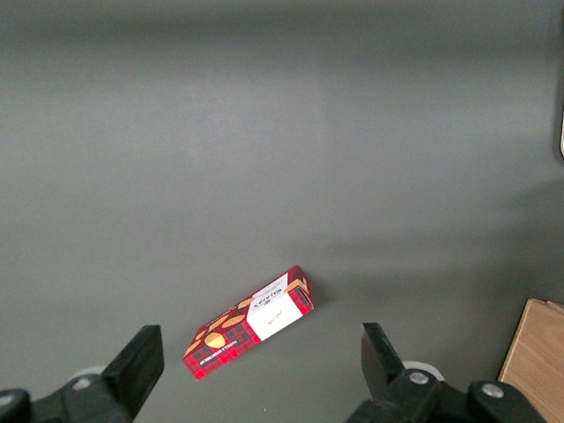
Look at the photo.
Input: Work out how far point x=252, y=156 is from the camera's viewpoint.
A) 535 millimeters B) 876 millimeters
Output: A
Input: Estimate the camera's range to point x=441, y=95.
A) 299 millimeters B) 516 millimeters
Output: B
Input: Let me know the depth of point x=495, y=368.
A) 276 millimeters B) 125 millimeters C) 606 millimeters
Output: C
